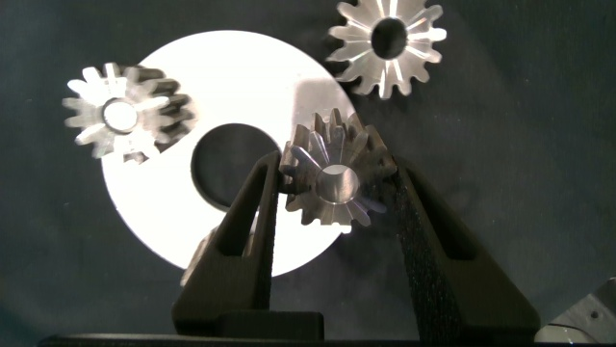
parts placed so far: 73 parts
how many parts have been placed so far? 73 parts
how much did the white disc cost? i can't tell the price of the disc from a photo.
From the camera's point of view, which is nearer: the larger gear near (388,43) or the white disc plate near (173,206)? Reply in plain English. Of the larger gear near (388,43) and the white disc plate near (173,206), the lower depth value goes to the larger gear.
How far is the smaller gear near (332,185) from where the picture was taken (centimetres)? Reply in plain English. The scene depth at the smaller gear near (332,185) is 11.0 cm.
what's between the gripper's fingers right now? a shiny metal gear
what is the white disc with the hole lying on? a dark surface
